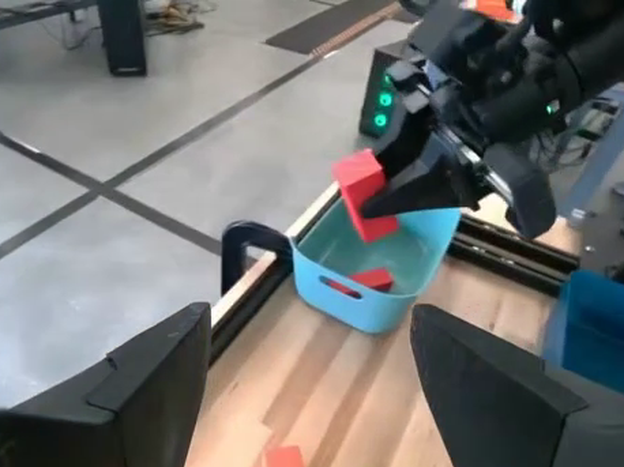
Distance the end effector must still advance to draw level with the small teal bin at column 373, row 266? 40.8 centimetres ahead.
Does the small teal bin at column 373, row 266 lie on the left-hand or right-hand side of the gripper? Right, judging by the image.
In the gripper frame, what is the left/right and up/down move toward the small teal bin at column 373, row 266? Go 10.4 centimetres to the right and 15.0 centimetres down.
